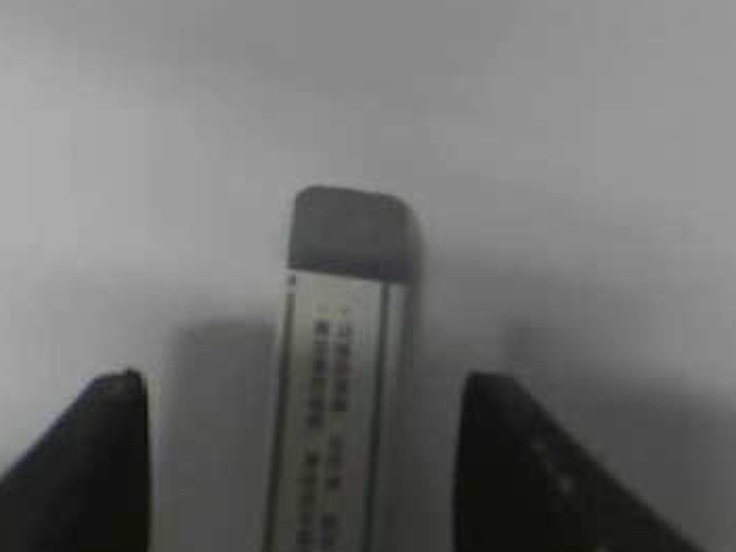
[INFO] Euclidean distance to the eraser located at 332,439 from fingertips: 8 mm
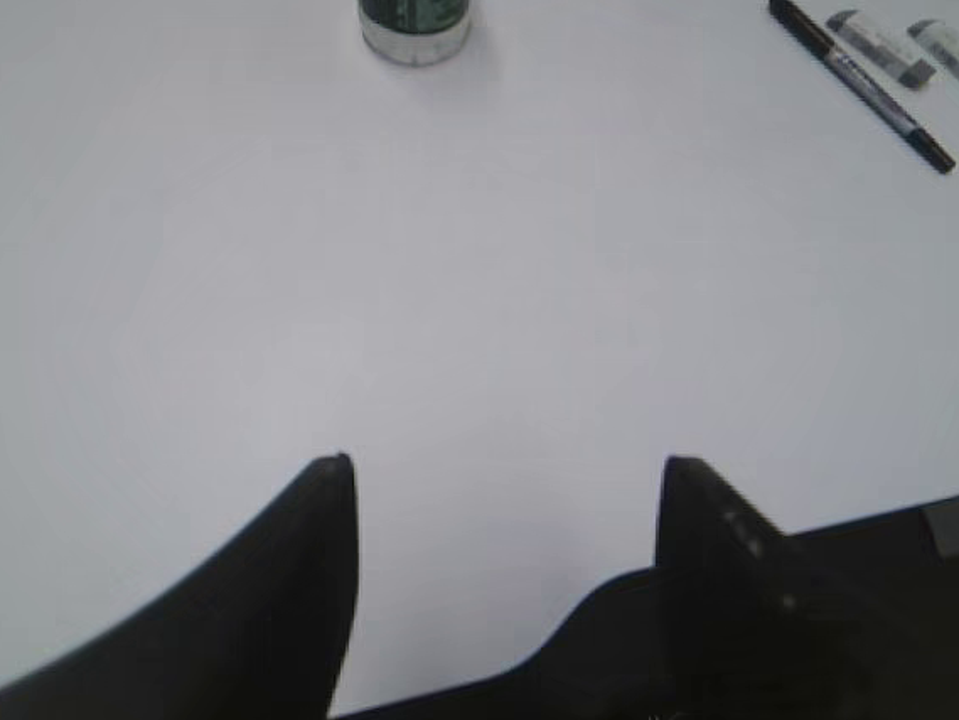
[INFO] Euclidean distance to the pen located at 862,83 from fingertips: 421 mm
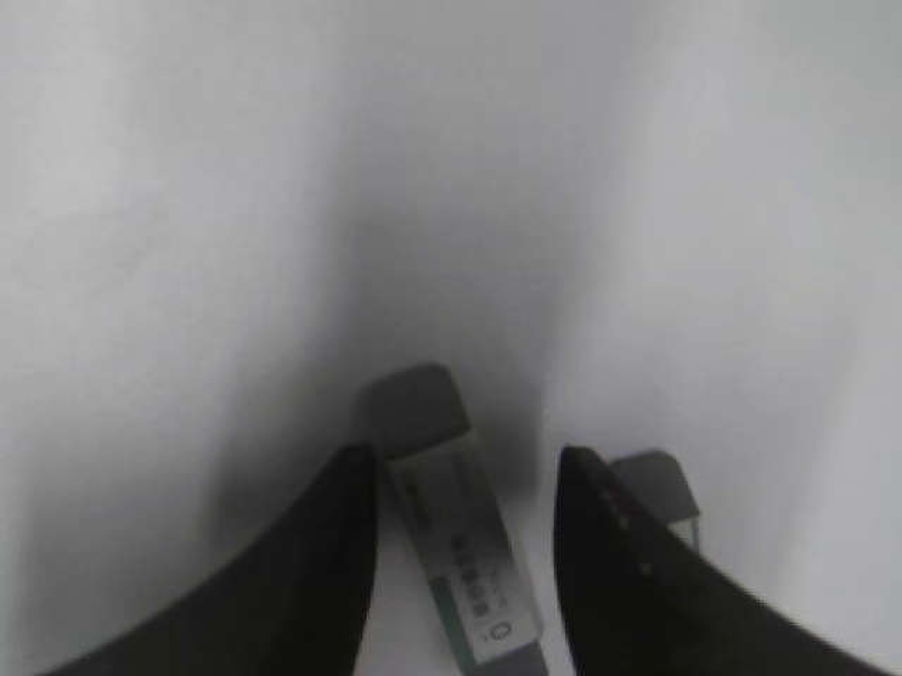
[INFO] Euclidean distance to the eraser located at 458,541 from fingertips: 8 mm
